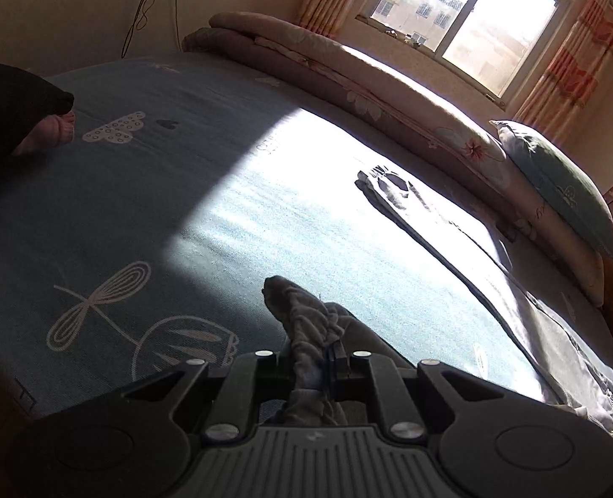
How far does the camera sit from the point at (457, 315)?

Estimated at 411 mm.

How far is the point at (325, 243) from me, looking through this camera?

The depth is 401 mm.

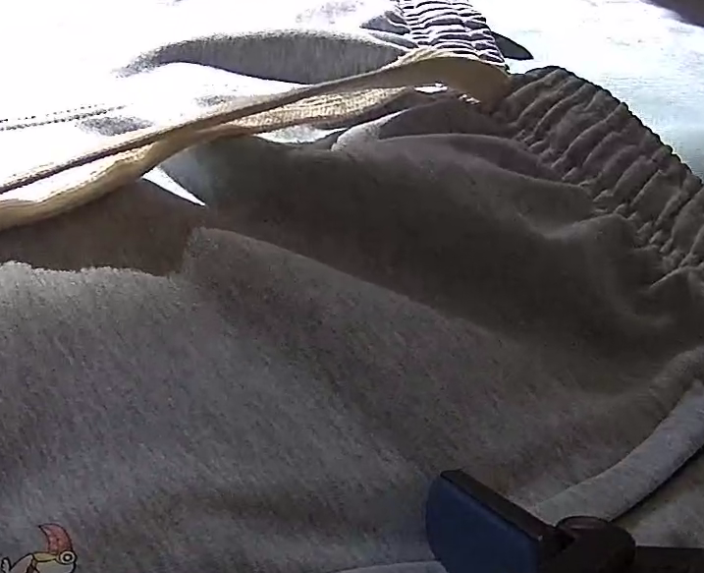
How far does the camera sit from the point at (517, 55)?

Estimated at 353 mm.

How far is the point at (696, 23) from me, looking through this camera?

The depth is 463 mm.

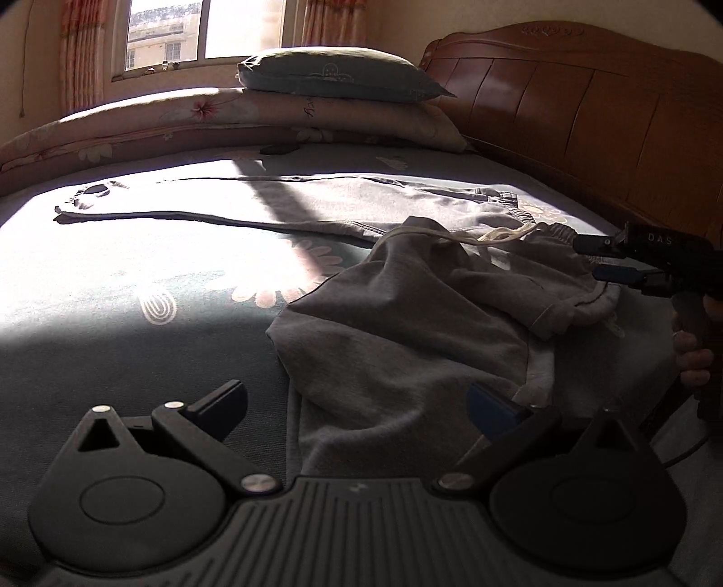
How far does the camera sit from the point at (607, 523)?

Estimated at 38 mm.

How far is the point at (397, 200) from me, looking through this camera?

The depth is 522 mm.

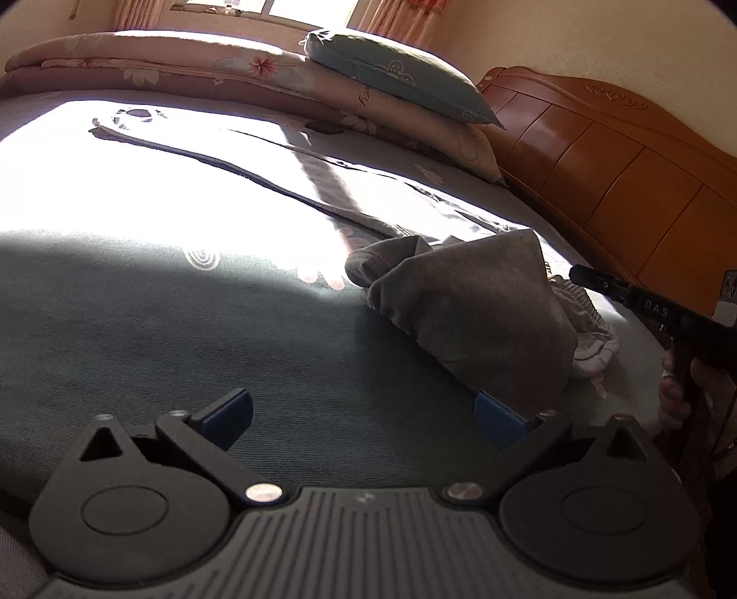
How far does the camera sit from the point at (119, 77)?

Estimated at 646 mm.

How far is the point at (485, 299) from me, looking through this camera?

The depth is 243 mm.

